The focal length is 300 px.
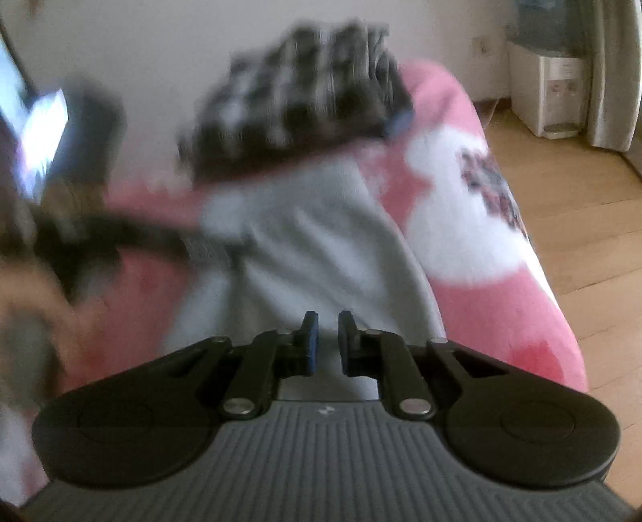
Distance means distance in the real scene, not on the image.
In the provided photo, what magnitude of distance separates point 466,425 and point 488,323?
0.12 metres

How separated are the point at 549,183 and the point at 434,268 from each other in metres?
0.90

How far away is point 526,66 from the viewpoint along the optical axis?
2.470 feet

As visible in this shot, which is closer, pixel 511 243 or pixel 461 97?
pixel 511 243

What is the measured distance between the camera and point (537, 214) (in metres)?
0.72

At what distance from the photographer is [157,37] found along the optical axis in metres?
0.85

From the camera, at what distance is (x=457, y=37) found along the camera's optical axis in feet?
2.80

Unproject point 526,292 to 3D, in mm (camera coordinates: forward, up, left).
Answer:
(154, -25, -125)

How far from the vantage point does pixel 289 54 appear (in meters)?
0.31

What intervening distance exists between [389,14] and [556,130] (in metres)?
0.77

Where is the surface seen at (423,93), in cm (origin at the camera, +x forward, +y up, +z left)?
(32.6, 19.8, -12.4)

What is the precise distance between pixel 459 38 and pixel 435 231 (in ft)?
3.71

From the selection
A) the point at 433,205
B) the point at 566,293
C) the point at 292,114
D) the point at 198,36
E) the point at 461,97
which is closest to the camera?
the point at 433,205

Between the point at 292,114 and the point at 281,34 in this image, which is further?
the point at 281,34

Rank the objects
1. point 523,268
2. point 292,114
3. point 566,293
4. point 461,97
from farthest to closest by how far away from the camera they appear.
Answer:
point 566,293, point 461,97, point 292,114, point 523,268

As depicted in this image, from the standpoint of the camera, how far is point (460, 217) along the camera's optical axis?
199mm

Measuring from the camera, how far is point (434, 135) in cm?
26.3

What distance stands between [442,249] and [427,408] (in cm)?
15.2

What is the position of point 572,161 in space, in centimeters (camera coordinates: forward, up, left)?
(76.6, 32.3, -88.5)

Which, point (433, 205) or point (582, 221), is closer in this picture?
point (433, 205)

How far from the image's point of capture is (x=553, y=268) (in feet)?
2.00

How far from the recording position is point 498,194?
21.1cm

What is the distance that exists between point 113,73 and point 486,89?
167.4 centimetres
